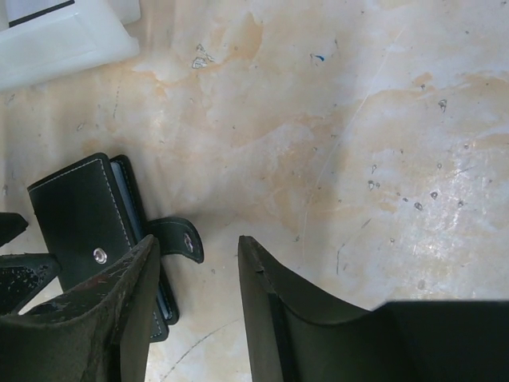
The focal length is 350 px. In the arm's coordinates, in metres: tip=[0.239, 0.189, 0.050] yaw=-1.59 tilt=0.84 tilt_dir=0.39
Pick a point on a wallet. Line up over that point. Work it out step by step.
Wallet: pixel (85, 199)
Where the gripper would land: (230, 225)
Offset right in the image: about -0.071 m
Offset up in the image: about 0.013 m
Image right, in the arm's axes = (cos(yaw), sin(yaw)) = (cos(-1.59), sin(-1.59)) = (-0.019, -1.000)
Image up, in the arm's axes = (-sin(yaw), cos(yaw)) = (1.000, -0.019)
Move = offset right * image right + offset up * image up = -0.071 * (-0.019, -1.000) + 0.013 * (1.000, -0.019) = (0.014, 0.071) m
Goal = tip + move = (0.239, 0.189) + (0.014, 0.071) = (0.253, 0.260) m
Length of the move = sqrt(0.014^2 + 0.071^2) = 0.072 m
Lined up already (within 0.02 m)? 0.072 >= 0.02, so no
